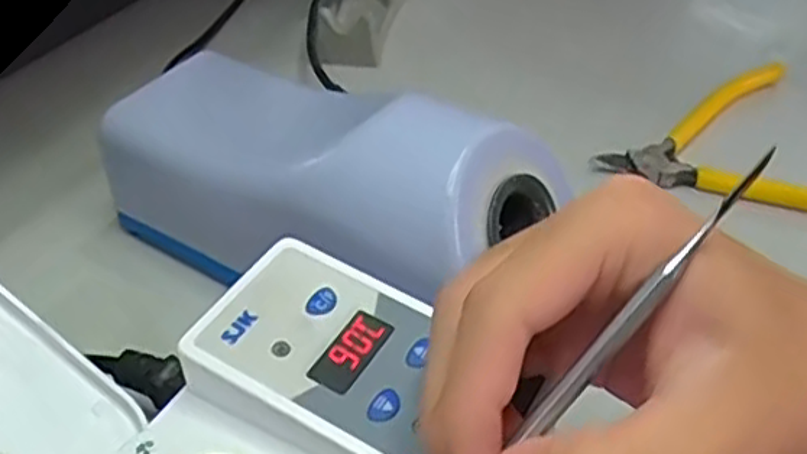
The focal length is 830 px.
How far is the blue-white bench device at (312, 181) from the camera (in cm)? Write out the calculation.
Edges: (105, 116), (555, 210)
Physical size ≈ 19.1 cm
Apparent size = sqrt((555 - 105)^2 + (210 - 116)^2) = 460 px
Depth = focal length * physical size / apparent size = 830 * 19.1 / 460 = 34.5 cm
